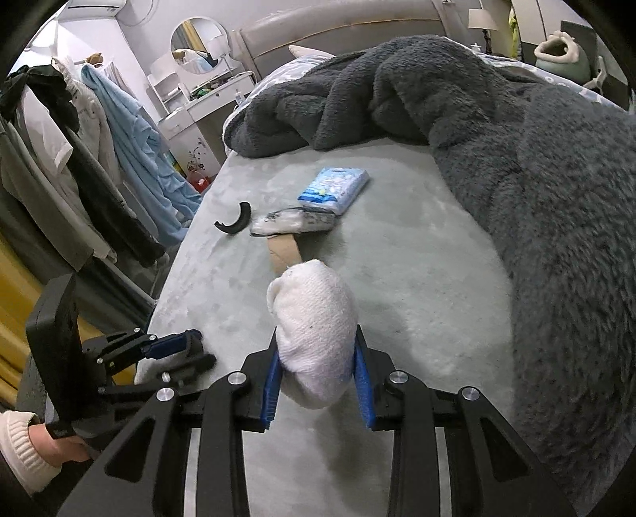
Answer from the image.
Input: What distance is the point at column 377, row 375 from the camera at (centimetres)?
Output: ~8.0 cm
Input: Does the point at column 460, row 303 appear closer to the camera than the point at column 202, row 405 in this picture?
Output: No
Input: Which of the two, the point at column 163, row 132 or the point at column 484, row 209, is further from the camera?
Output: The point at column 163, row 132
